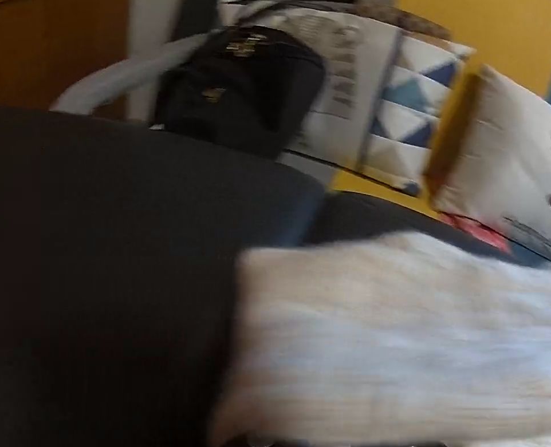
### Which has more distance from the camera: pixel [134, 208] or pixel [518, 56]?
pixel [518, 56]

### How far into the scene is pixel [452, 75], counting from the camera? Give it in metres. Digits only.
0.557

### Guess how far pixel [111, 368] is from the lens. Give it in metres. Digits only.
0.139

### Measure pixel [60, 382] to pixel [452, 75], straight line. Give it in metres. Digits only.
0.694

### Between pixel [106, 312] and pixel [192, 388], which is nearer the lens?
pixel [192, 388]

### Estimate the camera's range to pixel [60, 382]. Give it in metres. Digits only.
0.127

